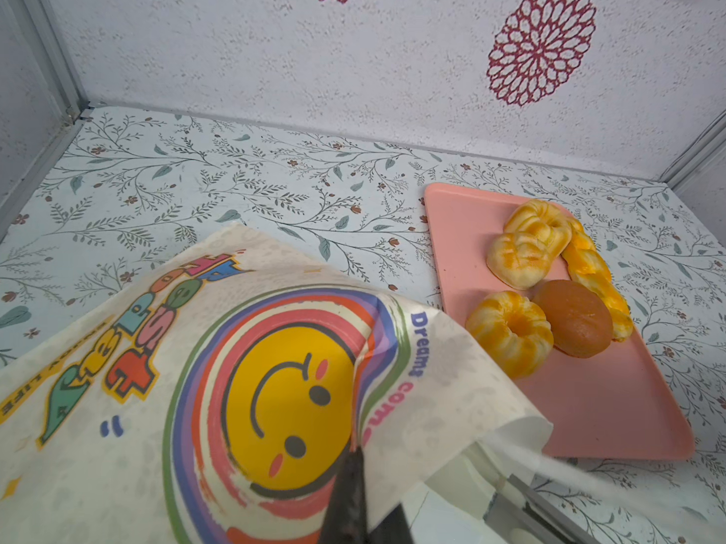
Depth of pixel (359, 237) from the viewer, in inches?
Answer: About 18.1 inches
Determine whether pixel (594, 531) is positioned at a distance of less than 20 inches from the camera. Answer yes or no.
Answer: Yes
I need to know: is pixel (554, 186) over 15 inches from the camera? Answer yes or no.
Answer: Yes
